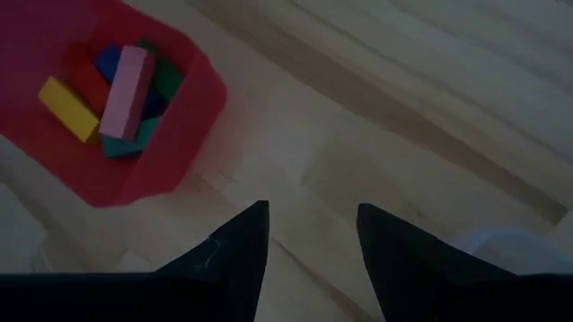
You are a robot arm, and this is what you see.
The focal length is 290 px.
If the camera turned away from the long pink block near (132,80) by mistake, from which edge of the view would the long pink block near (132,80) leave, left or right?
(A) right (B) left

B

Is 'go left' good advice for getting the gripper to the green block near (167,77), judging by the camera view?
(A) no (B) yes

B

